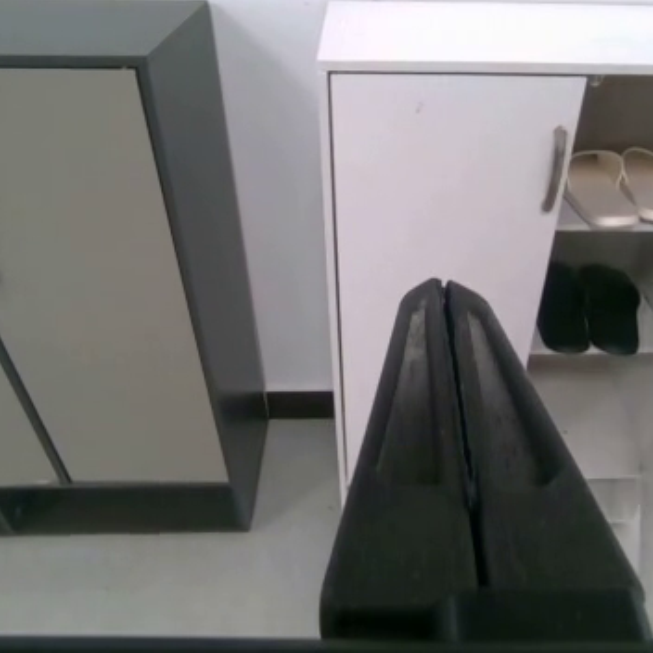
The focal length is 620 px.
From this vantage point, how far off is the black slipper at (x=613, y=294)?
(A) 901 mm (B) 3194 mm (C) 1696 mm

(A) 901 mm

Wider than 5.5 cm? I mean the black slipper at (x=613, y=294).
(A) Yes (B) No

(A) Yes

